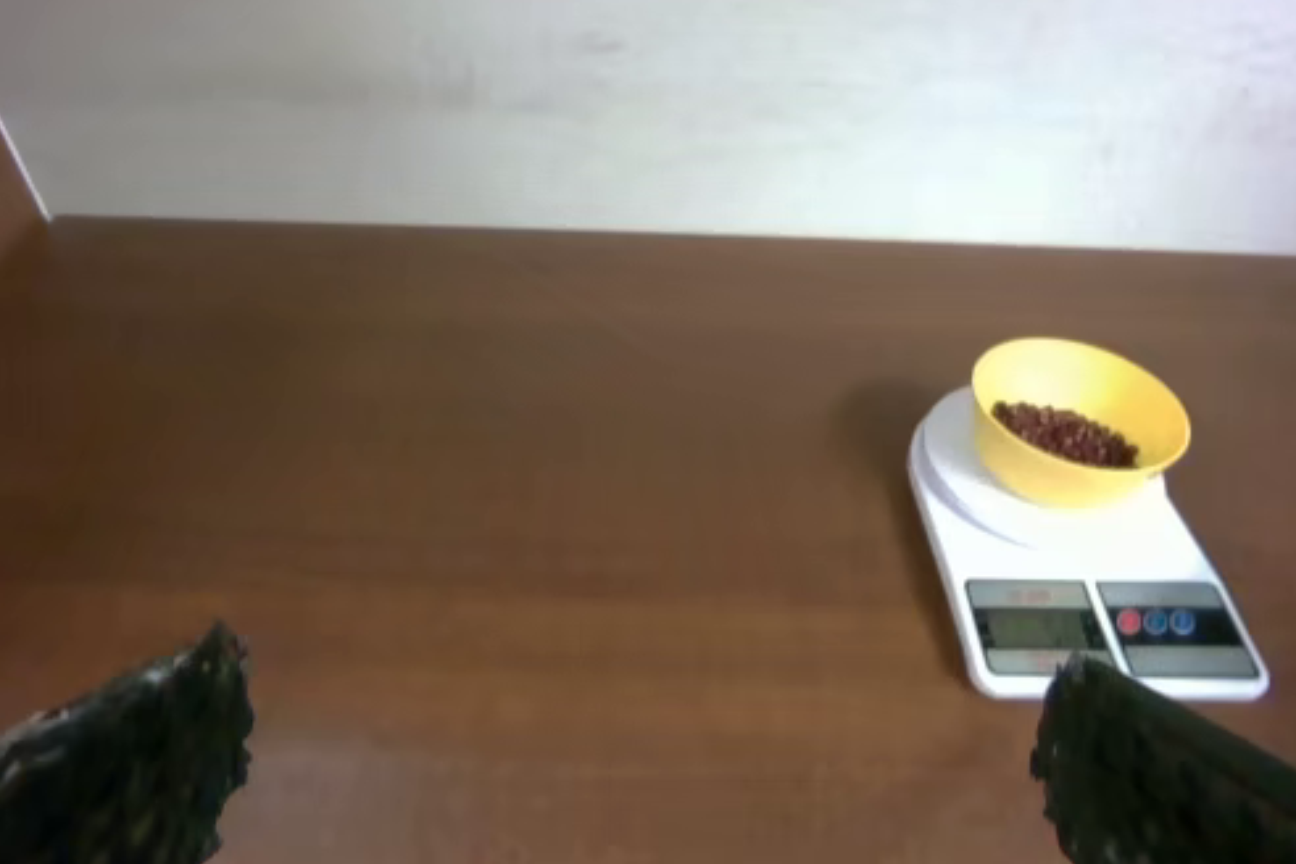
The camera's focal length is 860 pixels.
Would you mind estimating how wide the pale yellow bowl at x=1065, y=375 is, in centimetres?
12 cm.
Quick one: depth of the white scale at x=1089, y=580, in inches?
18 in.
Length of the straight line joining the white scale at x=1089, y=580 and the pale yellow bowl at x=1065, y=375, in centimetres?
14 cm.
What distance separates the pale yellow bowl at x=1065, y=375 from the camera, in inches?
21 in.
